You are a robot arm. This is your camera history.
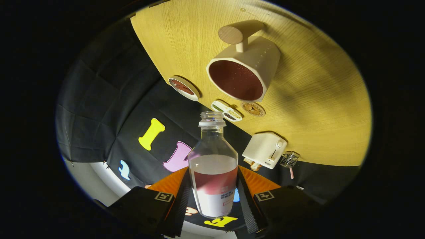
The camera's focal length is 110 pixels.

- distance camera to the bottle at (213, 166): 10.9 centimeters
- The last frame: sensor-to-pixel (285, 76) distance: 16.9 centimeters
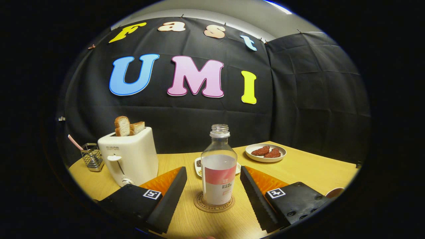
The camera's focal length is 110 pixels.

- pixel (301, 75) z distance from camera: 70.2 centimeters
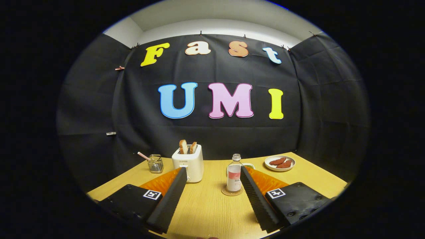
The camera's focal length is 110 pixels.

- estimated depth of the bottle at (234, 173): 32.8 centimeters
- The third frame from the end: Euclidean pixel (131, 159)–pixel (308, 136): 129.6 centimeters
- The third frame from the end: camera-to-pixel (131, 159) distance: 76.3 centimeters
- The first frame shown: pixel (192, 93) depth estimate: 56.2 centimeters
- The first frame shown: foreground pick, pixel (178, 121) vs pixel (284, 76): pixel (284, 76)
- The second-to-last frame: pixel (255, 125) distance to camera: 84.1 centimeters
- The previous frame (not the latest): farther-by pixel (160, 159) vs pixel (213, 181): 22.7 centimeters
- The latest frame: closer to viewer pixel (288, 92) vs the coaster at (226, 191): the coaster at (226, 191)
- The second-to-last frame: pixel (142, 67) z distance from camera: 41.1 centimeters
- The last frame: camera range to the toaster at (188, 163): 40.0 centimeters
